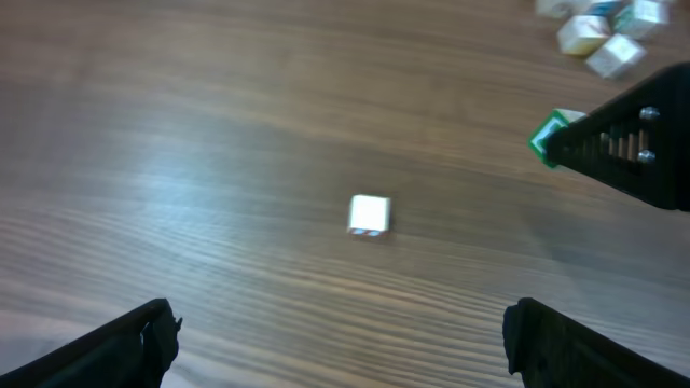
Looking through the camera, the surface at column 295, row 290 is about 315 millimeters away.
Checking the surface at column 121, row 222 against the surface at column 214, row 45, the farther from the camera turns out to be the surface at column 214, row 45.
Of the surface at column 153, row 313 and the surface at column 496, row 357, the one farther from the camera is the surface at column 496, row 357.
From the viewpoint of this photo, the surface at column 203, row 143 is 348 millimeters away.
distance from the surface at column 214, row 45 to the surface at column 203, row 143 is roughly 120 millimeters
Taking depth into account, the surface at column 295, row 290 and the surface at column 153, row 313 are 236 millimeters apart.
